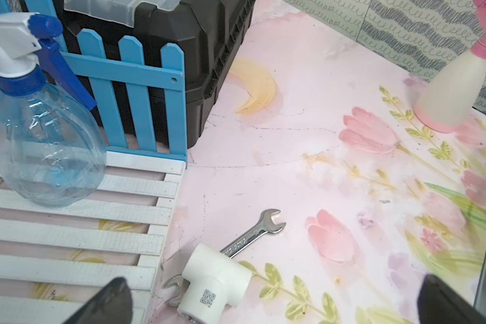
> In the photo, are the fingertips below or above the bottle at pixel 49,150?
Below
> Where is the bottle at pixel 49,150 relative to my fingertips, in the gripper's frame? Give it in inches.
Left 8.0 inches, down 2.1 inches and forward 6.6 inches
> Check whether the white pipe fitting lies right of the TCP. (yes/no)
No
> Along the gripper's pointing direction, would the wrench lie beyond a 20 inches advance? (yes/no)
No
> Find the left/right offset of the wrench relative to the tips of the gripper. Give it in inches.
Left 0.4 inches
